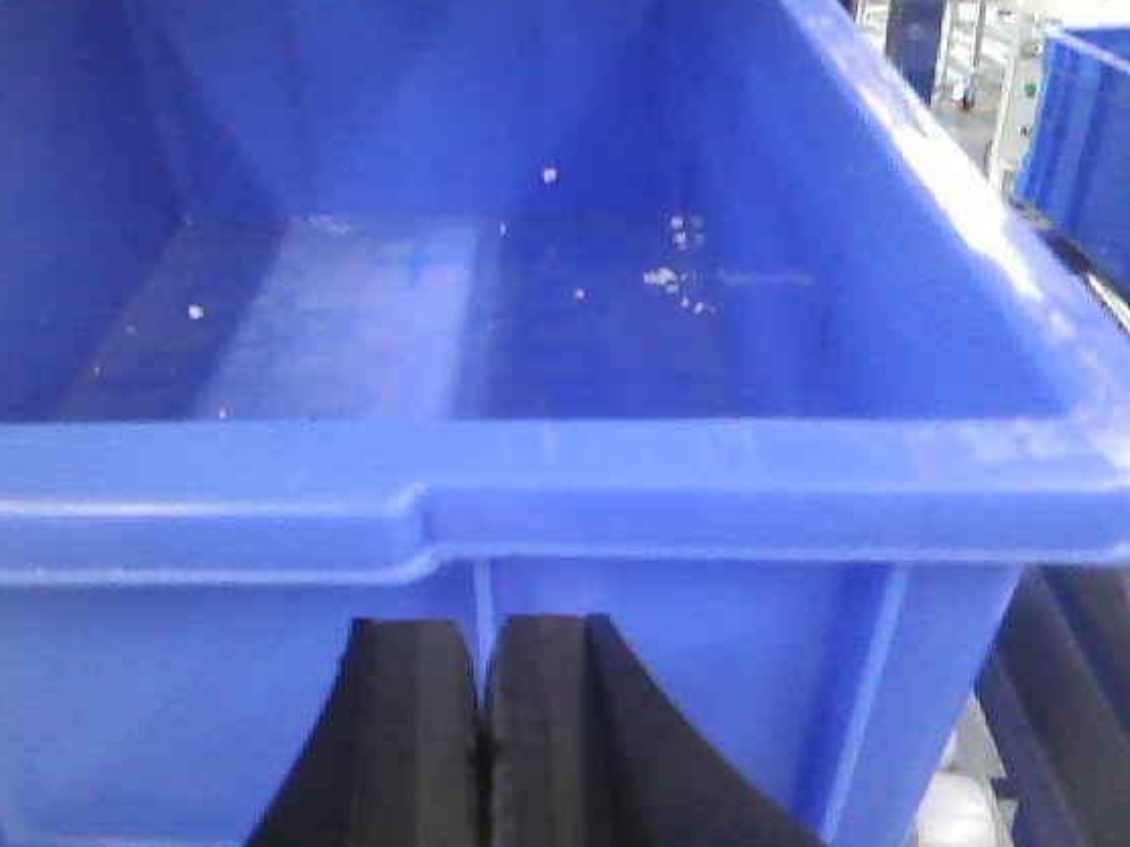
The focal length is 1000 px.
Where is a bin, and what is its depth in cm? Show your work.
Position in the image: (1074, 179)
Edge pixels: (1072, 29), (1072, 242)
Span in the image = 242 - 29 = 213 px
Real span ~ 20.1 cm
Distance from the camera = focal length * real span / span in the image = 1000 * 20.1 / 213 = 94.4 cm
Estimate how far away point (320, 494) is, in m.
0.140
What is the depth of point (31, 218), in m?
0.456
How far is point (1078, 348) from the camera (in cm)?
16.6
